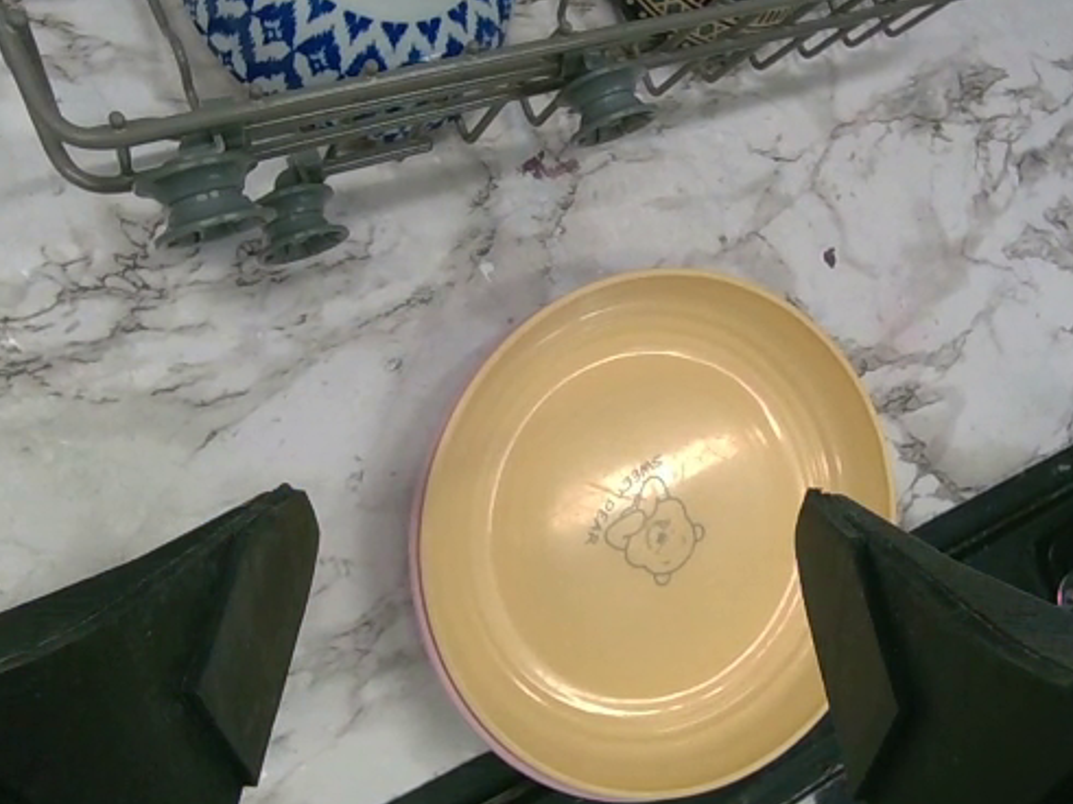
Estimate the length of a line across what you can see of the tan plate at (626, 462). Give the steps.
Actual size ≈ 19.7 cm
Edges: (559, 785), (734, 279)
Size in the image = √((734 - 559)² + (785 - 279)²) = 535 px
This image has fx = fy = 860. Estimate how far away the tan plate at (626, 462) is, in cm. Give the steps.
Depth = focal length · actual size / size in the image = 860 · 19.7 / 535 = 31.7 cm
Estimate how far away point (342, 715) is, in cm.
30.2
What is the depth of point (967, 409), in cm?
44.1
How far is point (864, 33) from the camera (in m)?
0.414
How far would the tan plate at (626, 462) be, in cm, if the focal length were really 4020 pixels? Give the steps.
Depth = focal length · actual size / size in the image = 4020 · 19.7 / 535 = 148.0 cm
